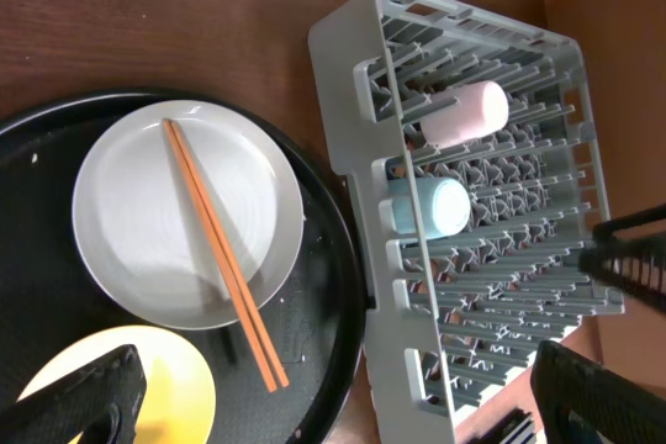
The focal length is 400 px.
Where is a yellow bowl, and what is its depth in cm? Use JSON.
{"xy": [176, 408], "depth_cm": 30.0}
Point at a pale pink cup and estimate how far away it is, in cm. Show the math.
Pixel: (472, 119)
Edges: (421, 126), (507, 100)
Span in pixels = √((507 − 421)² + (126 − 100)²) = 90 px
Physical span ≈ 10.3 cm
Distance from the camera = focal length × physical span / span in pixels = 400 × 10.3 / 90 = 45.8 cm
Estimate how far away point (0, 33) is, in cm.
27.5
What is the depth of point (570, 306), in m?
0.639
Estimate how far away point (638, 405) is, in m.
0.064
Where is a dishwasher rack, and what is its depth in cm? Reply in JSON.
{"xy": [481, 291], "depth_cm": 51.3}
